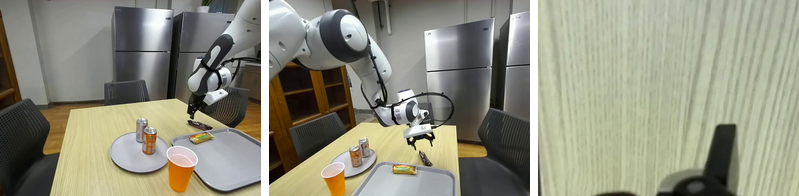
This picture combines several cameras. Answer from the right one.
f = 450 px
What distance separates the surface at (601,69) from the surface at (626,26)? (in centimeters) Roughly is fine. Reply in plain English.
Looks like 3 centimetres.
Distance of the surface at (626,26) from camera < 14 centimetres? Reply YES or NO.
NO
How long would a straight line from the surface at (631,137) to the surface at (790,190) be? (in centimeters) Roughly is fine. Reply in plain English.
roughly 10 centimetres
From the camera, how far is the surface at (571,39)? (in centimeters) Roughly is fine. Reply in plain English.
26 centimetres or so.
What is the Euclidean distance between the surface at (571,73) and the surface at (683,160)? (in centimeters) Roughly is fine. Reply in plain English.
Looks like 8 centimetres.
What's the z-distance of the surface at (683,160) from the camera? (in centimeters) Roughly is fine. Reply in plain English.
I'd say 27 centimetres.
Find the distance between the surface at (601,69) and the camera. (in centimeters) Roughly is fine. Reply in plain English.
Approximately 26 centimetres.
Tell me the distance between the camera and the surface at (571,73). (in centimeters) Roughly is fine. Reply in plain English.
Its depth is about 27 centimetres.
